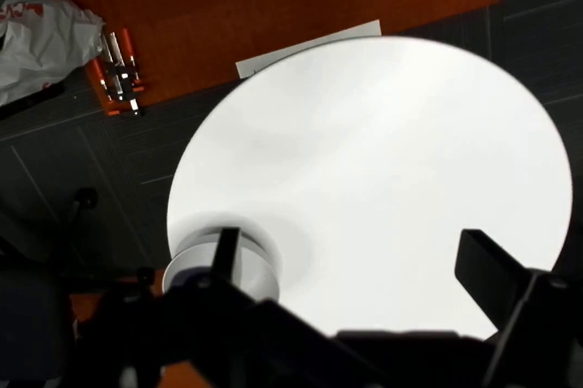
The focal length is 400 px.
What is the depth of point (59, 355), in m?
1.116
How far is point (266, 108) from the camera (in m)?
0.515
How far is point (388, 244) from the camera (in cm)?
62.0
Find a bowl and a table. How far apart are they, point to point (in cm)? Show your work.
Bowl: at (259, 276), depth ≈ 60.6 cm
Table: at (385, 153), depth ≈ 55.1 cm
Offset in the image plane ≈ 25.0 cm
Depth offset = 60.6 - 55.1 = 5.5 cm
Straight-line distance = √(offset in the image plane² + depth offset²) = √(25.0² + 5.5²) = 25.6 cm
